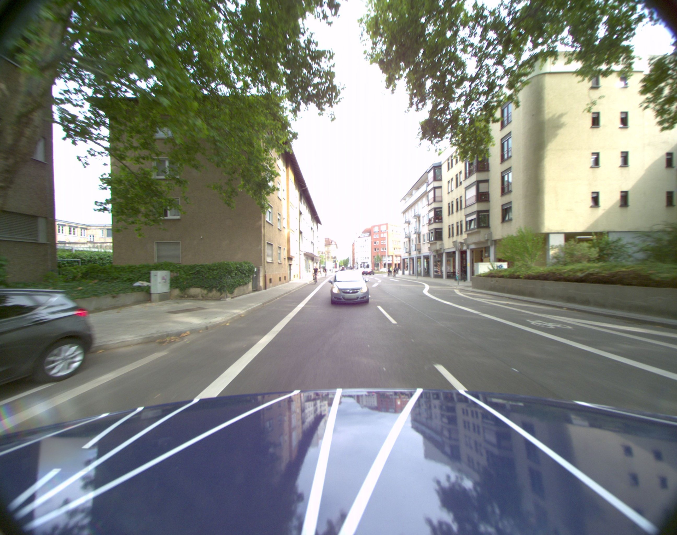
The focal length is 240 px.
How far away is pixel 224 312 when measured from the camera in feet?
30.0

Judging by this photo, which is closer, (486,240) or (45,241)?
(45,241)

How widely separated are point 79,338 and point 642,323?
42.9 feet

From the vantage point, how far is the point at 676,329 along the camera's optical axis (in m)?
6.00

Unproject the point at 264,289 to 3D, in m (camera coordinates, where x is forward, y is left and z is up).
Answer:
(16.64, 5.25, -1.35)

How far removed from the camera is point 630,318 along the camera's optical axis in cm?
712

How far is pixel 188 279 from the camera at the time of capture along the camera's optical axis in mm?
11134

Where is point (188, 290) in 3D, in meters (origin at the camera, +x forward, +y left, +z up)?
(10.98, 7.01, -0.93)

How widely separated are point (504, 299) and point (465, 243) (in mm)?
9186

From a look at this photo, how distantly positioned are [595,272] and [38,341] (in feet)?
48.8

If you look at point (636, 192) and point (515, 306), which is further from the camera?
point (636, 192)

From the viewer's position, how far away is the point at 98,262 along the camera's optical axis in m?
23.7

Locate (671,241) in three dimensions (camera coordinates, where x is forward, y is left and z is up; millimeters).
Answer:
(7967, -11102, 953)

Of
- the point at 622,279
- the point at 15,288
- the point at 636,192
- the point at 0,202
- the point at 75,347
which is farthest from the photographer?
the point at 636,192

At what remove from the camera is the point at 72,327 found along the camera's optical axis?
383cm

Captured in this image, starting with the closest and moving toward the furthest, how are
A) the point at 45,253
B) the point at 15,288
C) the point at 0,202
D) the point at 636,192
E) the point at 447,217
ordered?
1. the point at 0,202
2. the point at 15,288
3. the point at 45,253
4. the point at 636,192
5. the point at 447,217

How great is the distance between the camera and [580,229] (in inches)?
627

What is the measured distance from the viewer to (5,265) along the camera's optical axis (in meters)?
6.74

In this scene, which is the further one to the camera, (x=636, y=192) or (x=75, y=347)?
(x=636, y=192)

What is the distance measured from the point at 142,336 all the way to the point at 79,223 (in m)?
70.7

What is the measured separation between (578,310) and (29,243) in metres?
22.9

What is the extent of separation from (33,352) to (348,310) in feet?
25.5

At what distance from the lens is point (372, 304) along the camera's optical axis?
35.0ft
